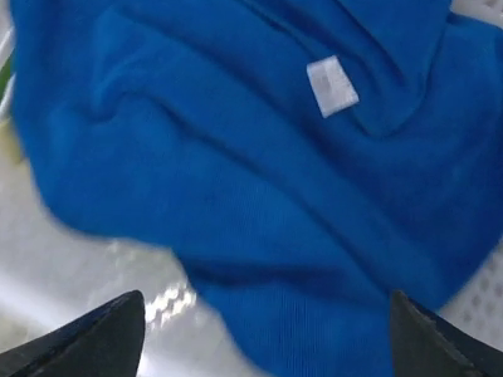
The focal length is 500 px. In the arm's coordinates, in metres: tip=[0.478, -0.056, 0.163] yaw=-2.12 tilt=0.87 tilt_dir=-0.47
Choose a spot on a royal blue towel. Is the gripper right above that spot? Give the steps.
Royal blue towel: pixel (172, 127)
Where the gripper would land: (285, 285)
Error right in the image ≈ -0.053 m
Error up in the image ≈ 0.072 m
Image right, in the arm's axes = (cos(yaw), sin(yaw)) = (cos(-2.12), sin(-2.12)) = (-0.522, -0.853)
Image up, in the arm's axes = (-sin(yaw), cos(yaw)) = (0.853, -0.522)
Move = error right · image right + error up · image up = -0.053 · (-0.522, -0.853) + 0.072 · (0.853, -0.522) = (0.089, 0.008) m
Target = tip + move = (0.478, -0.056) + (0.089, 0.008) = (0.567, -0.048) m
Distance to move = √(0.089² + 0.008²) = 0.089 m
Lined up (within 0.02 m)? 0.089 ≥ 0.02, so no
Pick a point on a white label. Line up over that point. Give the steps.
White label: pixel (331, 87)
Where the gripper would land: (285, 285)
Error right in the image ≈ 0.020 m
Error up in the image ≈ 0.098 m
Image right, in the arm's axes = (cos(yaw), sin(yaw)) = (cos(-2.12), sin(-2.12)) = (-0.522, -0.853)
Image up, in the arm's axes = (-sin(yaw), cos(yaw)) = (0.853, -0.522)
Move = error right · image right + error up · image up = 0.020 · (-0.522, -0.853) + 0.098 · (0.853, -0.522) = (0.073, -0.068) m
Target = tip + move = (0.478, -0.056) + (0.073, -0.068) = (0.551, -0.124) m
Distance to move = √(0.073² + (-0.068)²) = 0.100 m
Lined up before moving (within 0.02 m)? 0.100 ≥ 0.02, so no
